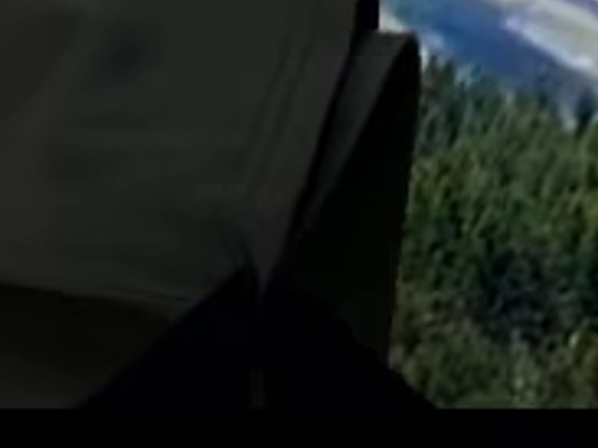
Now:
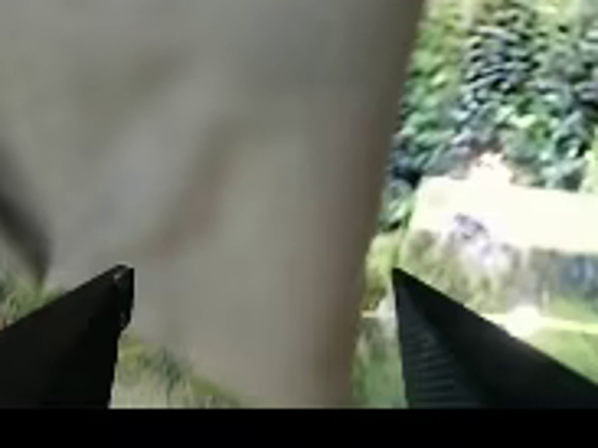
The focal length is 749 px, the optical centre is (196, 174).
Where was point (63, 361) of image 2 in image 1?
on the gripper
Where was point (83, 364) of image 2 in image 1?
on the gripper
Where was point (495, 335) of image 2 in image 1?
on the gripper
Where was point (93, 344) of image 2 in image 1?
on the gripper
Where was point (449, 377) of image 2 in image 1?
on the gripper
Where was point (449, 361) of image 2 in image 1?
on the gripper
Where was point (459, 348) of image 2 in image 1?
on the gripper
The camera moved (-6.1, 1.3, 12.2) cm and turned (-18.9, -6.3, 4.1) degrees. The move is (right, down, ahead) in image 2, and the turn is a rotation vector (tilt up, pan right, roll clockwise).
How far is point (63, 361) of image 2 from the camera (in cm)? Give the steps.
Match in image 1: it moves with the camera, so can't triangulate
Estimated depth ≈ 12.5 cm
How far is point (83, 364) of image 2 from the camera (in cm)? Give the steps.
Match in image 1: it moves with the camera, so can't triangulate
Estimated depth ≈ 13.6 cm
